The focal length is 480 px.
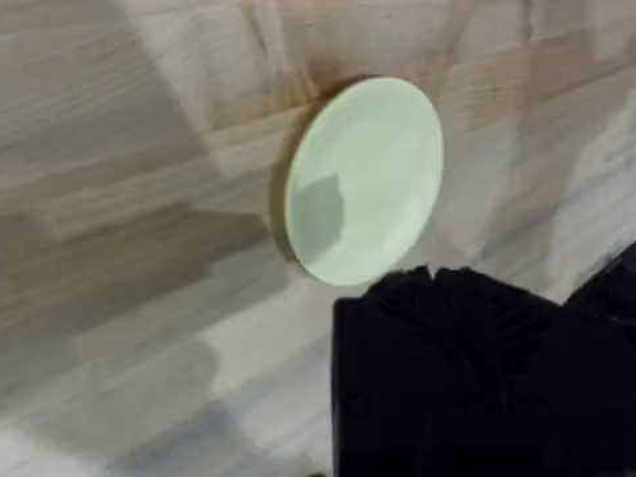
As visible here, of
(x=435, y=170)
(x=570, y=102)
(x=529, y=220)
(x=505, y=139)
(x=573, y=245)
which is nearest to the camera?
(x=435, y=170)

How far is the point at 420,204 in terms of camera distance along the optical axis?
0.297 meters

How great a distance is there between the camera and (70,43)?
0.523 feet

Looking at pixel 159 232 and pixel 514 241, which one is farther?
pixel 514 241

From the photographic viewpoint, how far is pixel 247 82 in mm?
203

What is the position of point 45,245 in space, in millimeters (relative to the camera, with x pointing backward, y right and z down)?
(-175, -98, 3)

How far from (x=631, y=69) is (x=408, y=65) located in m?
0.300

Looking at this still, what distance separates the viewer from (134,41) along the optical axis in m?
0.171

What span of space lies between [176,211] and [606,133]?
0.420 m

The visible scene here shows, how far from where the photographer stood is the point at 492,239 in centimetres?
38.2

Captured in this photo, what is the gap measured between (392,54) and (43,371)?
216 mm

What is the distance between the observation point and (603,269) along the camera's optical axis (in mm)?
585

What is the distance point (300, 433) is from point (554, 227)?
30.4cm

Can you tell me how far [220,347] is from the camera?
0.244 m

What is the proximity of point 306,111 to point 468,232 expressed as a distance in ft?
0.595

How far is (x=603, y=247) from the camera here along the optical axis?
557 millimetres

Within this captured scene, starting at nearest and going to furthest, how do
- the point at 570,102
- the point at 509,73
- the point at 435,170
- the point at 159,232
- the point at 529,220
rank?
the point at 159,232, the point at 435,170, the point at 509,73, the point at 570,102, the point at 529,220

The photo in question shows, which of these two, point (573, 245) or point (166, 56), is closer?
point (166, 56)

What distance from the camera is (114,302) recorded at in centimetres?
19.9

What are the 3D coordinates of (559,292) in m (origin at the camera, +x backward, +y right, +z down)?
(-0.517, 0.261, 0.058)

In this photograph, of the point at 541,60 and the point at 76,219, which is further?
the point at 541,60

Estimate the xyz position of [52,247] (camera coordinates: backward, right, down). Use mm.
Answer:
(-177, -97, 3)
